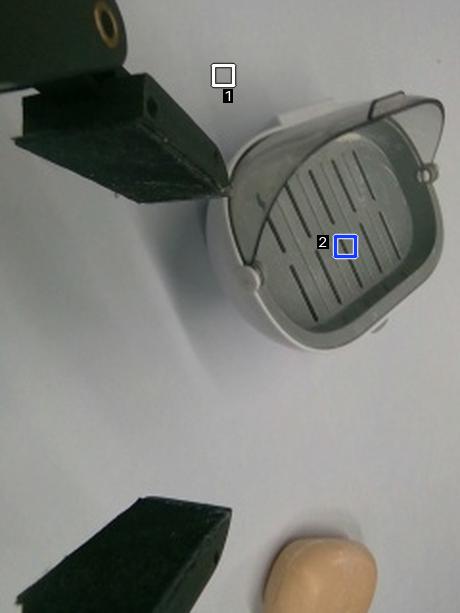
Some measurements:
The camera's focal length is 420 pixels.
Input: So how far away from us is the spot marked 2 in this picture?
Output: Roughly 18.8cm.
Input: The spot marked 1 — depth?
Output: Somewhere near 18.1cm.
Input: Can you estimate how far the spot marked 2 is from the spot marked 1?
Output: ~9.2cm
